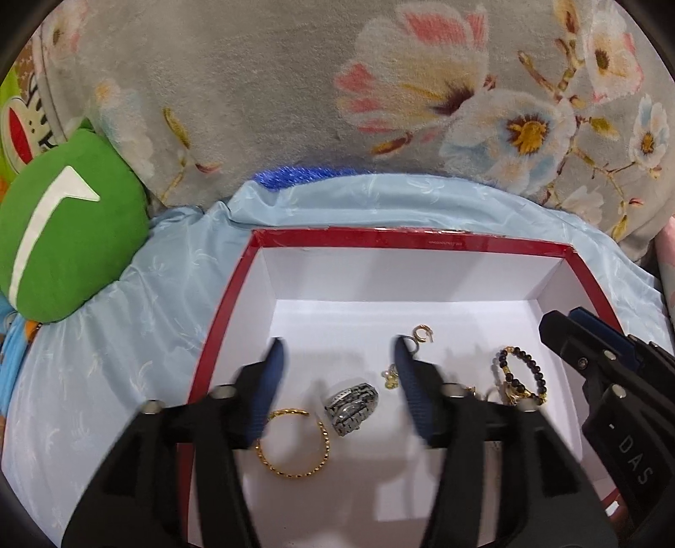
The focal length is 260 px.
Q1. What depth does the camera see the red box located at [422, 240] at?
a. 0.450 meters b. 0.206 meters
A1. b.

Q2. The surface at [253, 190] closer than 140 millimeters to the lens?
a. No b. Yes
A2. a.

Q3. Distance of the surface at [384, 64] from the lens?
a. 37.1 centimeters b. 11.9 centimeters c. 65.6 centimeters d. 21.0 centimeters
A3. d.

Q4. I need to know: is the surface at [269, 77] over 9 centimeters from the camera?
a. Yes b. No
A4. a.

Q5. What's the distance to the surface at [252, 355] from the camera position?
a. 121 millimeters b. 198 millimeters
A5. b.

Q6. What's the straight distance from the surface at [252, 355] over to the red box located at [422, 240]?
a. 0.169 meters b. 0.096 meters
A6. a.

